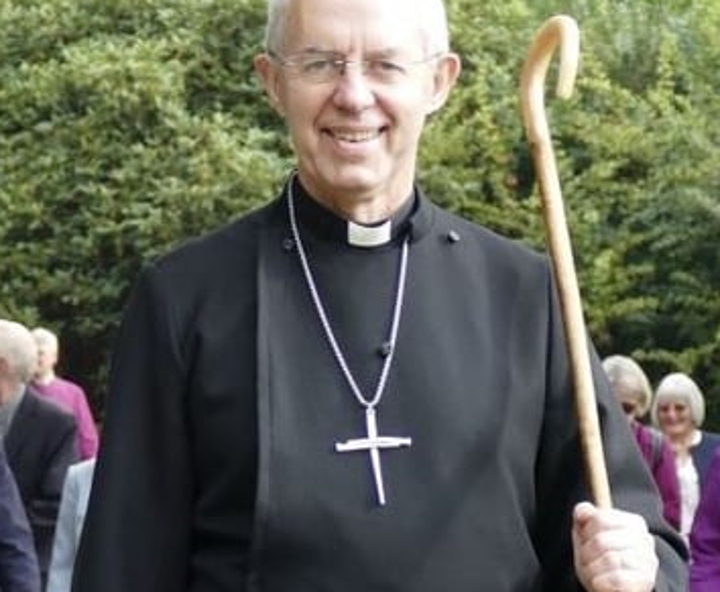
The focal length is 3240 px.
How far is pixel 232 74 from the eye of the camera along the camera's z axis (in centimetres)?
2970

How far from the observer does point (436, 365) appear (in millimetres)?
5079

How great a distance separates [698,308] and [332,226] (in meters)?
21.3

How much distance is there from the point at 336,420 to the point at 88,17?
25332 millimetres

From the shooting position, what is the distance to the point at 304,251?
5168mm

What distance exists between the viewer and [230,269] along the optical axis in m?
5.14

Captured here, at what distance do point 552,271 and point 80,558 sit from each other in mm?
875

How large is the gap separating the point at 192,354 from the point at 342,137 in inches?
16.3

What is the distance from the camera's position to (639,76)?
29463 millimetres

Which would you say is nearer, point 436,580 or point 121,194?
point 436,580

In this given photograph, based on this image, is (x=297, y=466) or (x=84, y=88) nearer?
(x=297, y=466)

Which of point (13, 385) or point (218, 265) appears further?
point (13, 385)

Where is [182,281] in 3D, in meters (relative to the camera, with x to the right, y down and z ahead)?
(-0.28, -0.02, 5.11)

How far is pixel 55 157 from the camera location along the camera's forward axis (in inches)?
1133

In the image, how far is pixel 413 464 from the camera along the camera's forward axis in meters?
4.96

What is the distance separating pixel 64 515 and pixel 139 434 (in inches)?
299

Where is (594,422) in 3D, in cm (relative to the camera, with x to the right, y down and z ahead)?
(36, 19, 491)

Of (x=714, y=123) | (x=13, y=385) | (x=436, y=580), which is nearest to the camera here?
(x=436, y=580)

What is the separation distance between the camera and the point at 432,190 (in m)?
27.5

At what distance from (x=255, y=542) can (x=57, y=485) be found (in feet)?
33.4

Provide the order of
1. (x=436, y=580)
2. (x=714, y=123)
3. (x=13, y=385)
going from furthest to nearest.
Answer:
1. (x=714, y=123)
2. (x=13, y=385)
3. (x=436, y=580)

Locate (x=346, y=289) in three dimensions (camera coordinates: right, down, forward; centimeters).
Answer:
(-2, -1, 514)

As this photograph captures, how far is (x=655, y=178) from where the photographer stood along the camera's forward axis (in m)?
26.8
